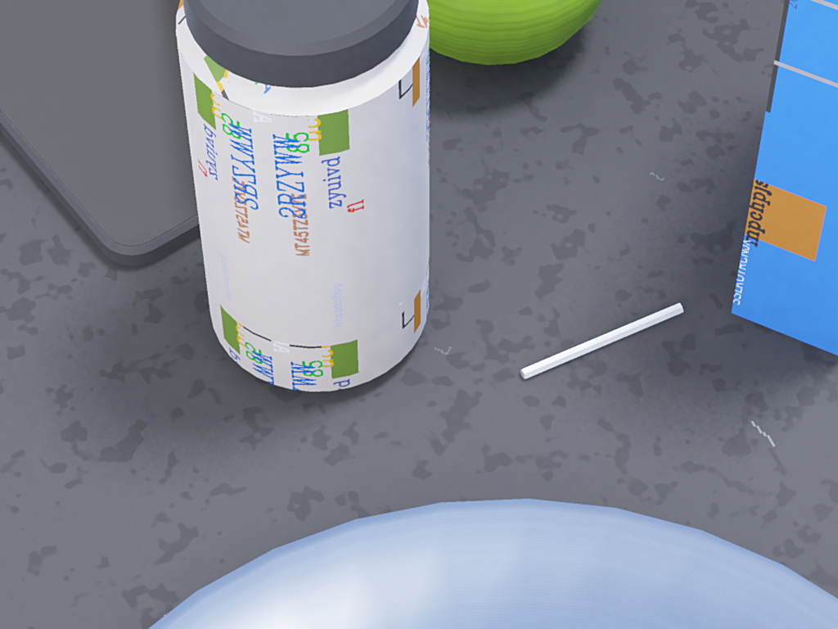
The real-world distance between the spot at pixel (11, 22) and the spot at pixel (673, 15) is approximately 8 inches.
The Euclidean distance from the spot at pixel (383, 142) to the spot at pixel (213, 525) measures 5 inches.
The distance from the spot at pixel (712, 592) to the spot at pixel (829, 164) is 4 inches.
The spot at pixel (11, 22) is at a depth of 29 inches.
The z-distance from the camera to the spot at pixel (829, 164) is 24 inches.
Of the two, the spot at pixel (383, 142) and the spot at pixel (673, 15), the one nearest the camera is the spot at pixel (383, 142).
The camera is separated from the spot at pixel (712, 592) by 24 inches.
